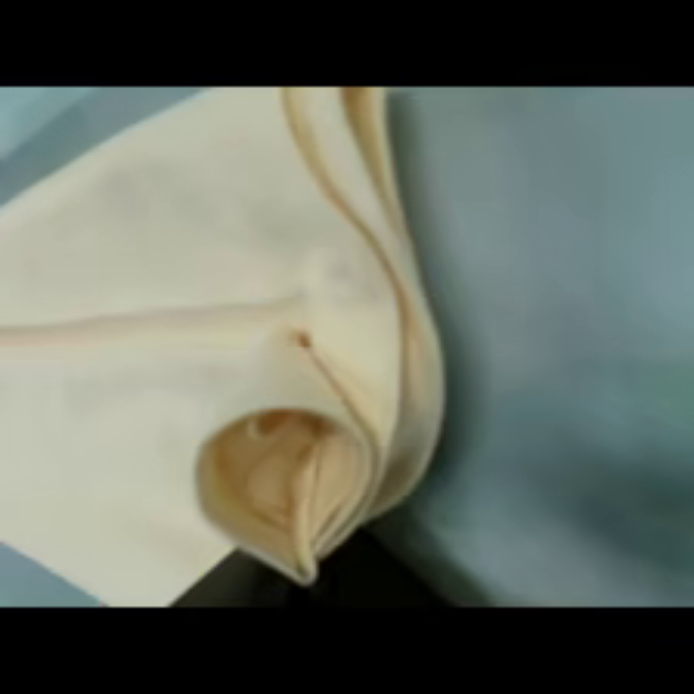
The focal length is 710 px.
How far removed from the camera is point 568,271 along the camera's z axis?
12.3 centimetres

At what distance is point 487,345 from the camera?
14.0 cm

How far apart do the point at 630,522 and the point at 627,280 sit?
0.158 ft

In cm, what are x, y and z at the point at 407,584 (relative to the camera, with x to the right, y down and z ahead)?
(2.1, 3.9, 14.1)

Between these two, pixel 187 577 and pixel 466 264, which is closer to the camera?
pixel 466 264

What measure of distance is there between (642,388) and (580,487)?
26 millimetres

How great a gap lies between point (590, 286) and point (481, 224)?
22 mm

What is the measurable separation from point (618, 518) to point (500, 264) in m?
0.054

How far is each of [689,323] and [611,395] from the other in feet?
0.063

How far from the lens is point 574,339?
0.128 meters

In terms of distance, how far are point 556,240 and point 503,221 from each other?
0.010 m

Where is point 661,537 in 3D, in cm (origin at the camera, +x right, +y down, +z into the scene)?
(6.7, 2.8, 13.3)

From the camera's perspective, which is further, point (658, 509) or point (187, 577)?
point (187, 577)

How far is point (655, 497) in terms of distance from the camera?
130 millimetres

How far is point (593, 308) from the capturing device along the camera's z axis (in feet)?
0.404

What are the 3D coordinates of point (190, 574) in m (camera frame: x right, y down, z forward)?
(-0.029, 0.049, 0.185)

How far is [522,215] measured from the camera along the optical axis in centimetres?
12.5

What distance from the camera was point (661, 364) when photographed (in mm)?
120

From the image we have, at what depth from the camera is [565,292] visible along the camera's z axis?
125mm

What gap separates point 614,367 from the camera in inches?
4.93
